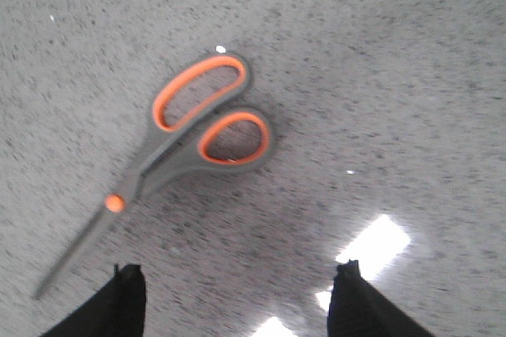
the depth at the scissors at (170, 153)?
0.258 m.
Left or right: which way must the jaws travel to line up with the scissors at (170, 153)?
Left.
